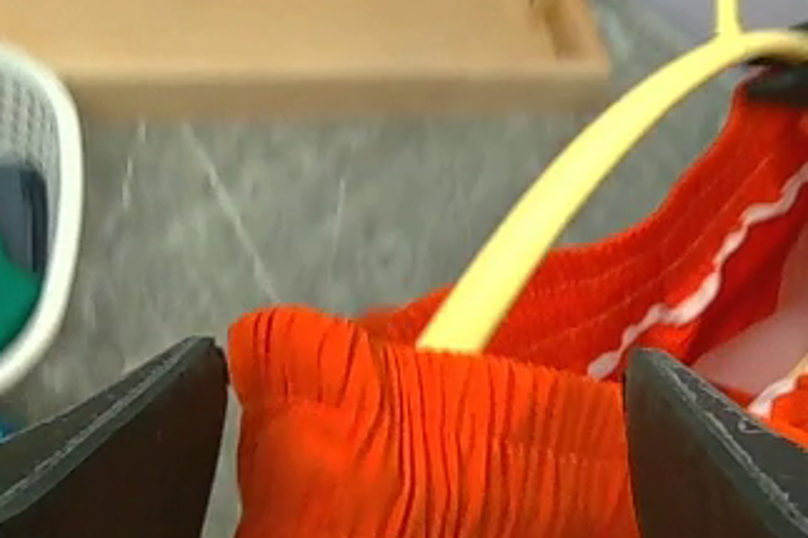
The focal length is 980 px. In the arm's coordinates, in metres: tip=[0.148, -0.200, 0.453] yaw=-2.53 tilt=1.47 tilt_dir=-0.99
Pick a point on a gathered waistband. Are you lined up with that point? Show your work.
Gathered waistband: at (419, 519)
Spot straight below the gripper: (425, 365)
Gap right in the picture ~ -0.001 m
Gap up in the picture ~ -0.025 m
Picture right, in the arm's axes = (cos(yaw), sin(yaw)) = (cos(-2.53), sin(-2.53)) = (-0.819, -0.574)
Picture up, in the arm's axes = (-sin(yaw), cos(yaw)) = (0.574, -0.819)
Move = gap right * picture right + gap up * picture up = -0.001 * (-0.819, -0.574) + (-0.025) * (0.574, -0.819) = (-0.014, 0.021) m
Goal = tip + move = (0.148, -0.200) + (-0.014, 0.021) = (0.134, -0.179) m
Distance to move = sqrt((-0.014)**2 + 0.021**2) = 0.025 m
Lined up (within 0.02 m)? 0.025 >= 0.02, so no
